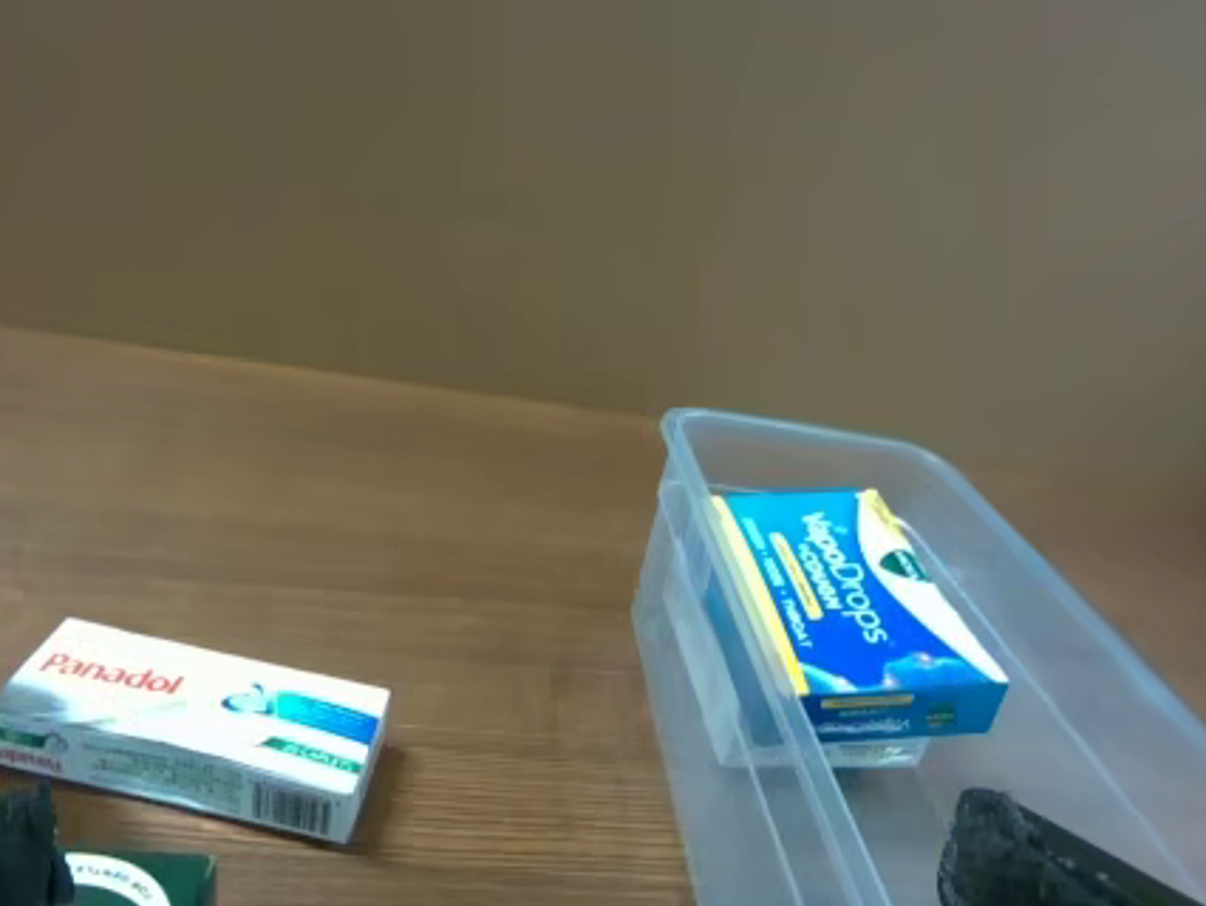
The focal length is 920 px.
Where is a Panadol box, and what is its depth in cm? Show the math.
Location: (142, 717)
Endpoints: (8, 685), (372, 768)
Span in the image = sqrt((372 - 8)^2 + (768 - 685)^2) = 373 px
Actual span: about 11.9 cm
Distance from the camera = focal length * actual span / span in the image = 920 * 11.9 / 373 = 29.4 cm
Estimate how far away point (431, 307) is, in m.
0.589
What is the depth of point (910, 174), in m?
0.568
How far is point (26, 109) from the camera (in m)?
0.512
